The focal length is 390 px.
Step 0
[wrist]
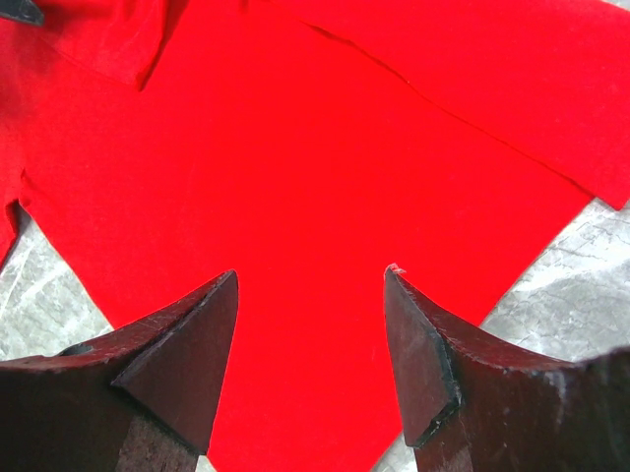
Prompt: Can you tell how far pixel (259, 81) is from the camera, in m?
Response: About 0.29m.

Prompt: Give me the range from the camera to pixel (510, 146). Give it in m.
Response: About 0.23m.

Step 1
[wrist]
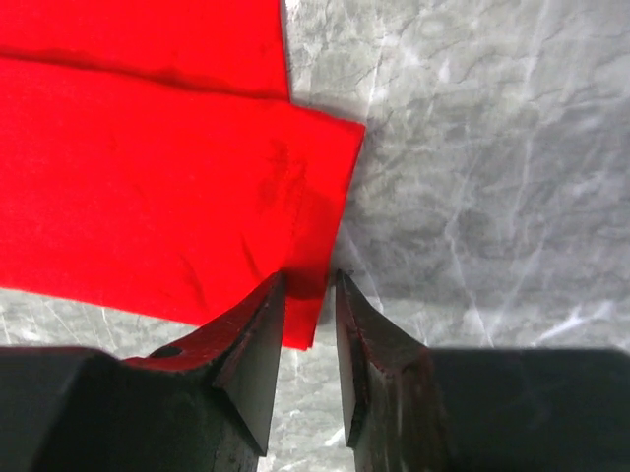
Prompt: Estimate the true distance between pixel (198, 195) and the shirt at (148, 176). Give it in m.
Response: About 0.02m.

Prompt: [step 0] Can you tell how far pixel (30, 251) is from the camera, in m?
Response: About 0.36m.

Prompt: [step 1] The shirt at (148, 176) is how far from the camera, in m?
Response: About 0.14m.

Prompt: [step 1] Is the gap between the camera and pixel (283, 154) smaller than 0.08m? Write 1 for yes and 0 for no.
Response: 0

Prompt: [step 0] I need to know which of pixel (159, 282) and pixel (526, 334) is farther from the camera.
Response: Pixel (159, 282).

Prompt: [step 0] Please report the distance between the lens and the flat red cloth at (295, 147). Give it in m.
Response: About 0.28m.

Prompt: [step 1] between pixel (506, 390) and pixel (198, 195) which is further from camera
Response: Pixel (198, 195).

